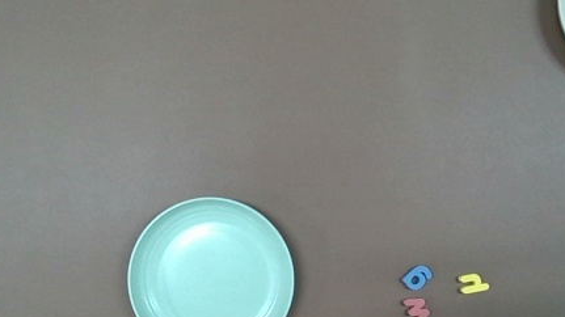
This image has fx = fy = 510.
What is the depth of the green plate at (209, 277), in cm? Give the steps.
Physical size ≈ 19.8 cm
Edges: (127, 280), (292, 280)
Size in the image = 292 − 127 = 165 px
Depth = focal length × physical size / size in the image = 510 × 19.8 / 165 = 61.2 cm
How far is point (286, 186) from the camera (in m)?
0.629
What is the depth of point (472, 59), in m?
0.626
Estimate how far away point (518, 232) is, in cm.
63.6
